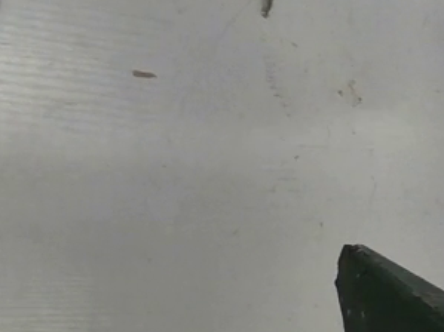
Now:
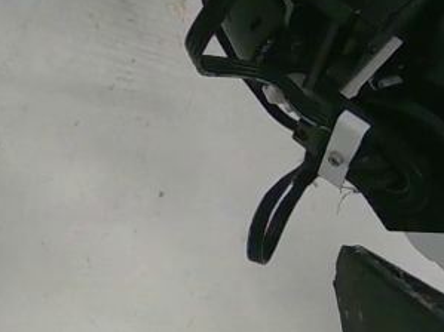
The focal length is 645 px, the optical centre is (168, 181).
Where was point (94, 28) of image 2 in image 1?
[244, 127]
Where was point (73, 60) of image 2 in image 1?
[224, 163]
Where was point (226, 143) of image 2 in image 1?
[424, 234]
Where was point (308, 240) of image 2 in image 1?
out of view
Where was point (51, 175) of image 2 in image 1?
[210, 286]
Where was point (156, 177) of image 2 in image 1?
hidden
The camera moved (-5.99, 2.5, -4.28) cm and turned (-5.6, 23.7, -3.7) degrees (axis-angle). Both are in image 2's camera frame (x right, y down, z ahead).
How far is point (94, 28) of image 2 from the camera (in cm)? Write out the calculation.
Match in image 1: (244, 127)
Lens distortion: small
With the camera's turn undone = (244, 127) rotated by (5.6, -23.7, 3.7) degrees = (-24, 55)
Disparity in x = -24 - 94 = -118 px
Pixels from centre = -24 - 168 = -192 px
Depth = (focal length * move right - pixels from centre * move ahead) / disparity = (645 * (-5.99) - (-192) * (-4.28)) / (-118) = (-3863.55 - 821.76) / (-118) = -4685.31 / (-118) = 39.7 cm
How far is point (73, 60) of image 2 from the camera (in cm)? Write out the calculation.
Match in image 1: (224, 163)
Lens distortion: small
With the camera's turn undone = (224, 163) rotated by (5.6, -23.7, 3.7) degrees = (-48, 91)
Disparity in x = -48 - 73 = -121 px
Pixels from centre = -48 - 168 = -216 px
Depth = (focal length * move right - pixels from centre * move ahead) / disparity = (645 * (-5.99) - (-216) * (-4.28)) / (-121) = (-3863.55 - 924.48) / (-121) = -4788.03 / (-121) = 39.6 cm
